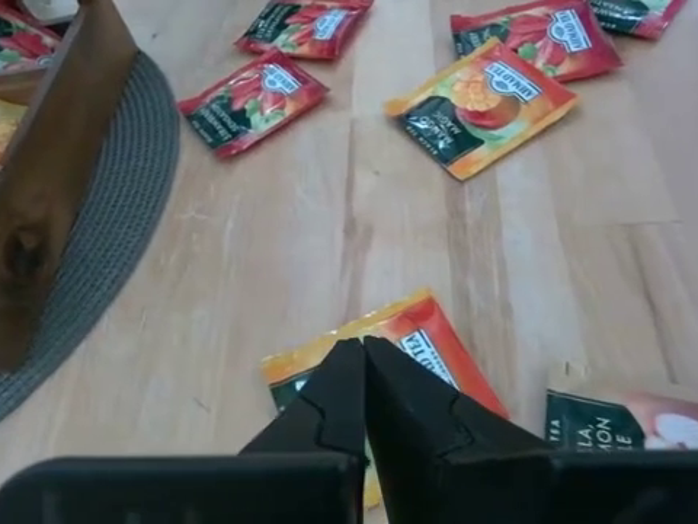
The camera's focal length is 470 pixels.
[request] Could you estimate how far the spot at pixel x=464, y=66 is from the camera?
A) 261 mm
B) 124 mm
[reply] A)
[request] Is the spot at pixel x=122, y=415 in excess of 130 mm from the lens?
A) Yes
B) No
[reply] A)
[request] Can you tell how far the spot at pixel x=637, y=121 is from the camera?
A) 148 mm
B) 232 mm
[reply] B)
